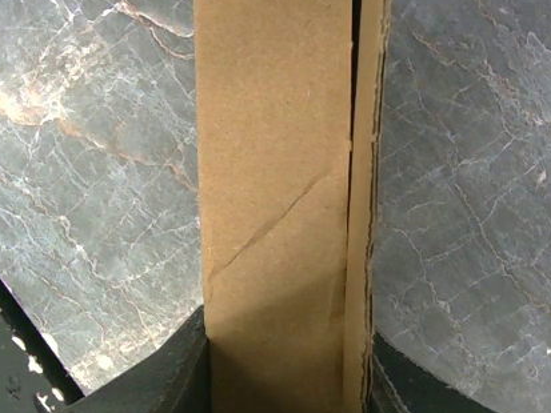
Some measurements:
- the spot at (336, 343)-the spot at (410, 411) closer to camera: The spot at (410, 411).
- lens-to-spot at (210, 17) distance: 11.0 centimetres.
- est. distance the spot at (423, 261) to the spot at (336, 343): 14.9 centimetres.
- the spot at (210, 17) to the spot at (410, 411) dist: 7.7 centimetres.
- the spot at (431, 199) depth: 24.8 centimetres.
- lens-to-spot at (423, 261) distance: 25.2 centimetres.
- estimated depth of the spot at (34, 37): 23.9 centimetres.
- the spot at (68, 12) camera depth: 23.8 centimetres.
